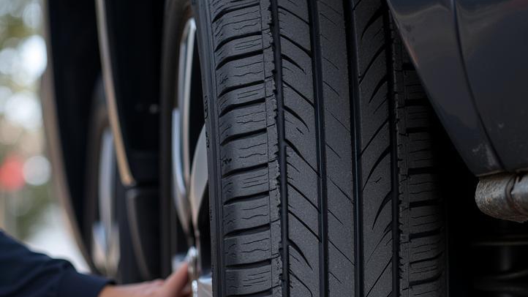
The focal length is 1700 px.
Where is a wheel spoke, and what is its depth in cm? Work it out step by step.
Position in the image: (182, 126)
Endpoints: (185, 233), (188, 20)
Span in the image = sqrt((188 - 185)^2 + (233 - 20)^2) = 213 px
Real span ≈ 21.6 cm
Depth = focal length * real span / span in the image = 1700 * 21.6 / 213 = 172.4 cm
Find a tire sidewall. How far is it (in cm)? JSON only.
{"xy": [177, 14], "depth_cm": 171.2}
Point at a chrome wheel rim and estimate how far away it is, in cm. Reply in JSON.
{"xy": [200, 279], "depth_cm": 162.8}
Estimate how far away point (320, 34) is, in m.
1.509
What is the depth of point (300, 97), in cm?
149.5
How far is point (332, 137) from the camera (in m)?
1.494
